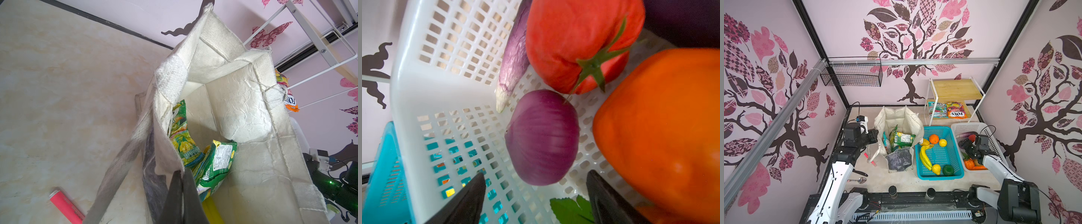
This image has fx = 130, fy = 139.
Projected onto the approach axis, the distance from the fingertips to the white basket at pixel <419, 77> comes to 72 millimetres.
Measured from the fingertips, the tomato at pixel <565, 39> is 90 millimetres away.
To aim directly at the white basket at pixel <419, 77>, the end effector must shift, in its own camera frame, up.
